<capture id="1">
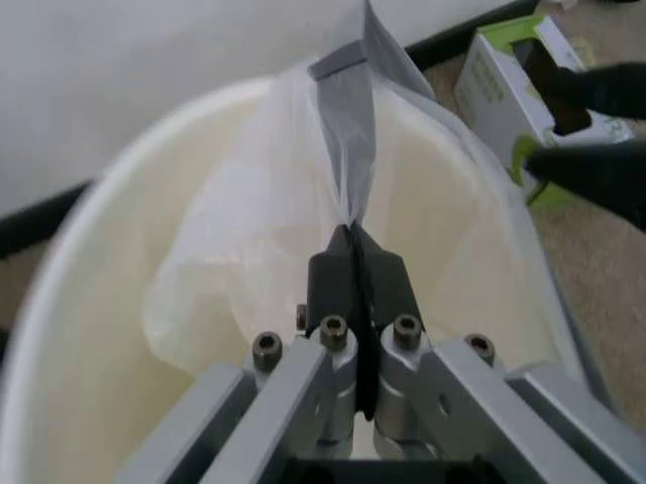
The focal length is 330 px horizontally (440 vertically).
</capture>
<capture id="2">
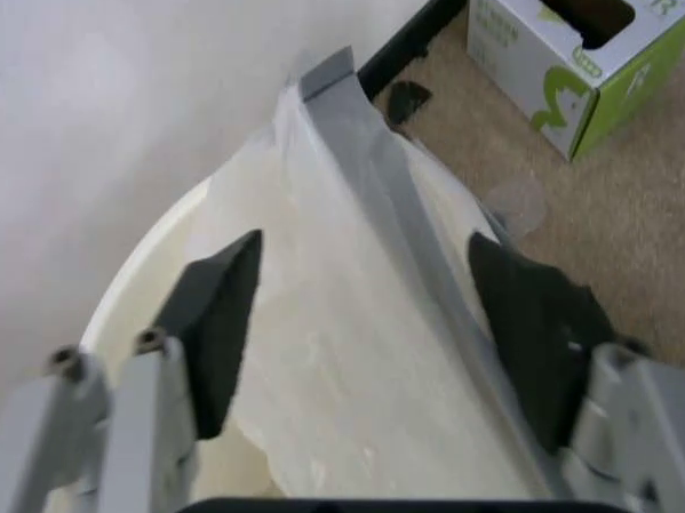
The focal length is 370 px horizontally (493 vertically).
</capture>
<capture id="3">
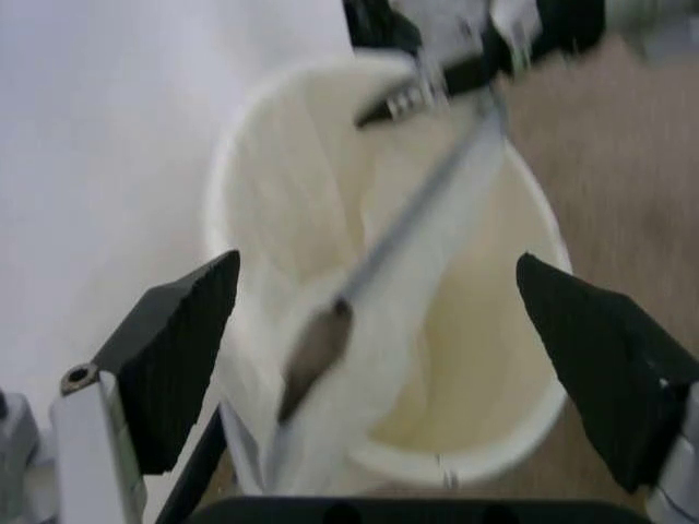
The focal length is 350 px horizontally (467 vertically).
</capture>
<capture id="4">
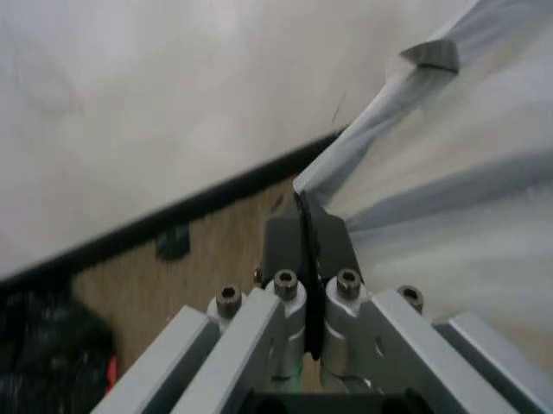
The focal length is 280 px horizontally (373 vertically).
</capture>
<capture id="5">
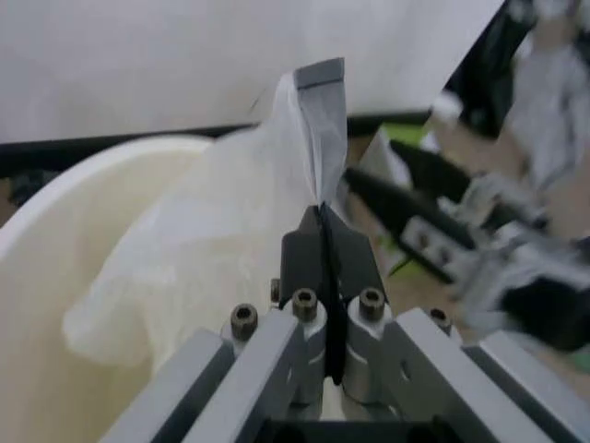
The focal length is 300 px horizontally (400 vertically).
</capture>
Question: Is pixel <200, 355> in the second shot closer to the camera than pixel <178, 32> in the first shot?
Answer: yep

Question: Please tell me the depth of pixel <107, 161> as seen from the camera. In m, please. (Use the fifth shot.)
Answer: approx. 0.226 m

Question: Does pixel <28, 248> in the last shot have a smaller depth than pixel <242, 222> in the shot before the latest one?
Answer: yep

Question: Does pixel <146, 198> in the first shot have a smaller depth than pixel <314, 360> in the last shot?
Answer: nope

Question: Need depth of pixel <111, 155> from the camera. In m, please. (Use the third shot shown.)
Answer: approx. 0.384 m

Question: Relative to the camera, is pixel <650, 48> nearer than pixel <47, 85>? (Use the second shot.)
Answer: nope

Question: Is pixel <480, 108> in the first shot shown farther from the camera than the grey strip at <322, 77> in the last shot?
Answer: yep

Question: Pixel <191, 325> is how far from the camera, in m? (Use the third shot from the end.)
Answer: approx. 0.096 m

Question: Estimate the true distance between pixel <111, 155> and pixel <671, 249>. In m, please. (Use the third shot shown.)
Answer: approx. 0.747 m

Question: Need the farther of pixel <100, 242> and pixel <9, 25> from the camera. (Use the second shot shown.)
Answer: pixel <100, 242>

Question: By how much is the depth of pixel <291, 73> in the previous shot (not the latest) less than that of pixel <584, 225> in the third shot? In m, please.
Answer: 0.155 m

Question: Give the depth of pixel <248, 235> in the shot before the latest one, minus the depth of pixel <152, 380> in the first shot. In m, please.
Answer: 0.300 m

